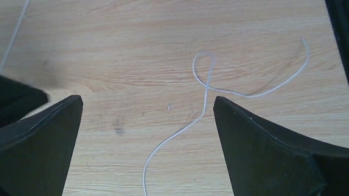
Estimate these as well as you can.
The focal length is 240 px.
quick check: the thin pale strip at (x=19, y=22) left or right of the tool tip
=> Left
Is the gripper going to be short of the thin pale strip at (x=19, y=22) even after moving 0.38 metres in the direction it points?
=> No
